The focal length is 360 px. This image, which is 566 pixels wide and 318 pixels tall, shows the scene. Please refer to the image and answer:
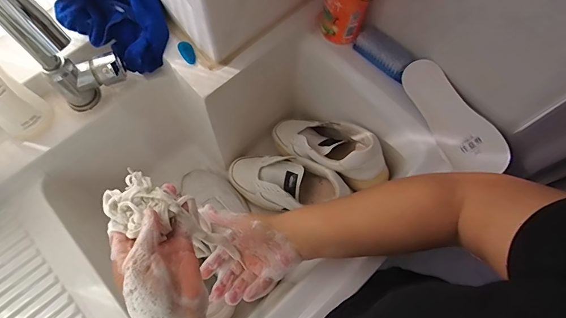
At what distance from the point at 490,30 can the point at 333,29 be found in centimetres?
21.6

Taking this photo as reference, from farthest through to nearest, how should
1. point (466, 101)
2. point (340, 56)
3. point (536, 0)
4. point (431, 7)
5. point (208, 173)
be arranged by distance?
point (208, 173) > point (340, 56) > point (466, 101) > point (431, 7) > point (536, 0)

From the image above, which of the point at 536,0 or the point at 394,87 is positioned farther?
the point at 394,87

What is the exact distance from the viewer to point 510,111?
47.1cm

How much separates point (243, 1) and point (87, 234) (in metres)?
0.394

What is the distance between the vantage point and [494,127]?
1.620 feet

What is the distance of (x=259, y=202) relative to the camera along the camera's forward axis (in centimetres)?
63.8

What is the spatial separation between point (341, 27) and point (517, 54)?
233 mm

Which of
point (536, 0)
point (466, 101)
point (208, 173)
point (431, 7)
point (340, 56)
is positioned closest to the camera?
point (536, 0)

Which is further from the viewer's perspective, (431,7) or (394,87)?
(394,87)

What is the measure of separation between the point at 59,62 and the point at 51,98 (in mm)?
91

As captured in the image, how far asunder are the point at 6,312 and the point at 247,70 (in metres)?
0.509

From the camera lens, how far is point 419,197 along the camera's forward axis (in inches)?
14.84

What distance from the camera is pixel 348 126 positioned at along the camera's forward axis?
58.8 centimetres

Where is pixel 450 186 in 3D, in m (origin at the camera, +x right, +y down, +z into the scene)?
(0.175, 0.029, 0.373)

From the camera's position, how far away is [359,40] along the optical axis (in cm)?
55.9

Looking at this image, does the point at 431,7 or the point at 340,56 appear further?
the point at 340,56

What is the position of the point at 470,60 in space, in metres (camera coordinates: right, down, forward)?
(0.244, -0.127, 0.465)

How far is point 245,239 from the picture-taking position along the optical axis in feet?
1.414

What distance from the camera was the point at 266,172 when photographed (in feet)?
2.013

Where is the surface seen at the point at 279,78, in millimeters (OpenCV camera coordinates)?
(-7, -153, 680)

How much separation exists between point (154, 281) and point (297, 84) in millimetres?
458

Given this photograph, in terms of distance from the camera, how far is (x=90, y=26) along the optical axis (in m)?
0.506
